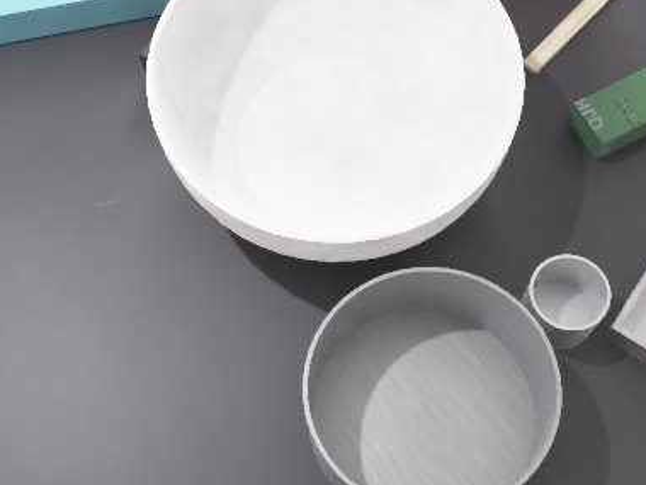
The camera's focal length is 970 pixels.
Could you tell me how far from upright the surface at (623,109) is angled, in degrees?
approx. 90 deg

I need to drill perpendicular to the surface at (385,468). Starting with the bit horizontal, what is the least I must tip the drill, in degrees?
approx. 90 deg

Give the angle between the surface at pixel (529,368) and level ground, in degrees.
approx. 87 deg

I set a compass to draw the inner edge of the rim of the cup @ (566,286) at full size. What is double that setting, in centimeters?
approx. 4.5 cm

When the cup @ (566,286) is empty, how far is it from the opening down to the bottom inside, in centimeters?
approx. 3.7 cm

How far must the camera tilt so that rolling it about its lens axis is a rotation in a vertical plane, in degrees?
approx. 65 deg

